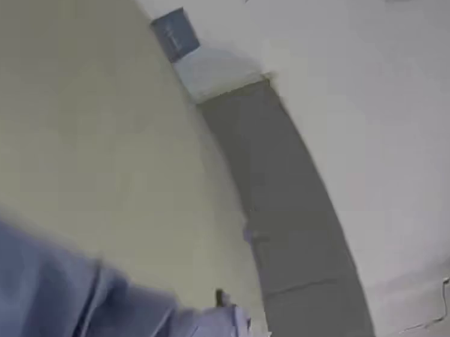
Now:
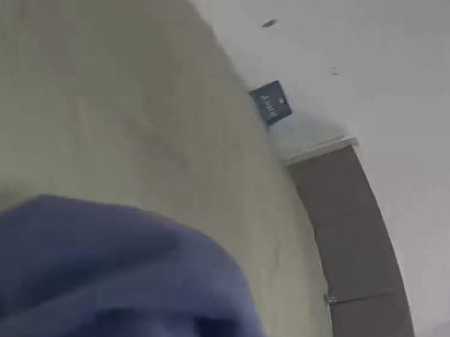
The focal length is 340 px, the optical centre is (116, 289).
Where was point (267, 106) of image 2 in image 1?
[171, 38]
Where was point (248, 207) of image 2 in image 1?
[70, 41]
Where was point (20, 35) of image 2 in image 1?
out of view
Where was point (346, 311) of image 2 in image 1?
[270, 246]
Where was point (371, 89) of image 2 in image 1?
[287, 19]
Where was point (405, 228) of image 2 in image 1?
[336, 178]
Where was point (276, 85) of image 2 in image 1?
[181, 13]
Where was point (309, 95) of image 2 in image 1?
[218, 26]
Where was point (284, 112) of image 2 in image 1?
[191, 44]
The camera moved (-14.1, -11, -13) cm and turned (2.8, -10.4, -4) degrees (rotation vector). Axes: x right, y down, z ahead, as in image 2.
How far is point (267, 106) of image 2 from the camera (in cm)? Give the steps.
In image 1: (171, 38)
Lens distortion: too large to triangulate
Depth by eye ≈ 106.9 cm
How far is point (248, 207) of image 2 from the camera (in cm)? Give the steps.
In image 1: (70, 41)
Lens distortion: too large to triangulate
Depth by eye ≈ 39.4 cm
